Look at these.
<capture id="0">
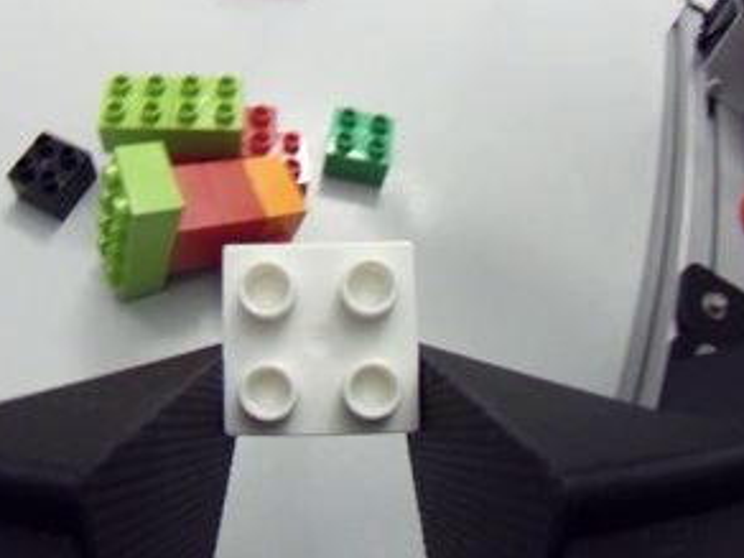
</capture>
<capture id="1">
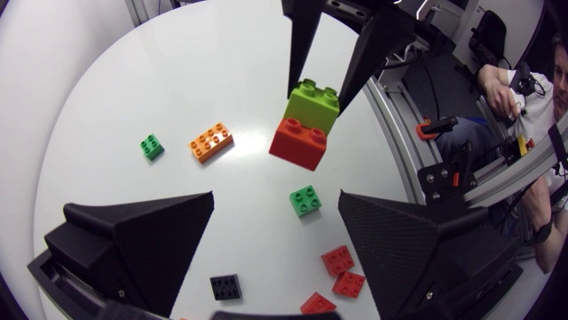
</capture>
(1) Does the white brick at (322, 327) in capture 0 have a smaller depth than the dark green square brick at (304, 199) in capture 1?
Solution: Yes
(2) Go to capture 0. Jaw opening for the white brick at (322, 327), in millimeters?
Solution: 33 millimetres
